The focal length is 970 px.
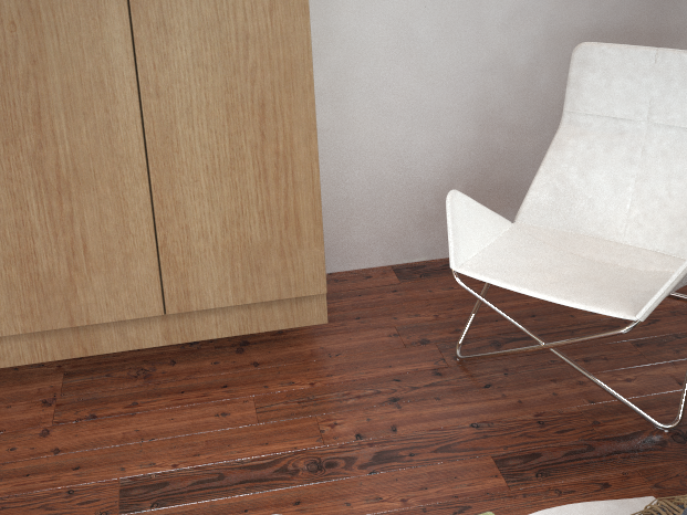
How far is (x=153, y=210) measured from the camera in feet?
8.16

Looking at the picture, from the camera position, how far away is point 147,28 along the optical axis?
7.50 feet

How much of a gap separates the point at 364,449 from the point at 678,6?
72.6 inches

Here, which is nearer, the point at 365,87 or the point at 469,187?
the point at 365,87

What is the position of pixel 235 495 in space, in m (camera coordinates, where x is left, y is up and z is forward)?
(0.25, -0.54, 2.28)

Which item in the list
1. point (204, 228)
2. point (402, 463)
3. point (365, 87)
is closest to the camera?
point (402, 463)

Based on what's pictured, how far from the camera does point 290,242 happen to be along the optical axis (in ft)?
8.49

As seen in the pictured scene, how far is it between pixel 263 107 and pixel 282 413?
79 centimetres

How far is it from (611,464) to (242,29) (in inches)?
53.0

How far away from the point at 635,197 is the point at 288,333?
3.56 feet

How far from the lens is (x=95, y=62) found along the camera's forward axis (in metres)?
2.30

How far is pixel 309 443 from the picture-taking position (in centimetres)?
244

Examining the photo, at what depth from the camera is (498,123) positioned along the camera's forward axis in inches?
126

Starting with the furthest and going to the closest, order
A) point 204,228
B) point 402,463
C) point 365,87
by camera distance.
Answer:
point 365,87 → point 204,228 → point 402,463

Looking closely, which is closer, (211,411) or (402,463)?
(402,463)

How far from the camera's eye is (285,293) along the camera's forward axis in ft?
8.67

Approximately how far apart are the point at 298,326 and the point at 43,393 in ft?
2.37

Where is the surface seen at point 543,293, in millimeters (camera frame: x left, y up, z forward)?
(-489, -84, 2400)

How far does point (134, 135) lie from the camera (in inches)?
94.0

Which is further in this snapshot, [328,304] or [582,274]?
[328,304]

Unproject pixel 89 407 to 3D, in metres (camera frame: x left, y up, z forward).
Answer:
(0.68, -0.39, 2.64)

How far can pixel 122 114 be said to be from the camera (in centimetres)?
236

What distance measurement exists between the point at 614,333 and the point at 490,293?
0.86 meters
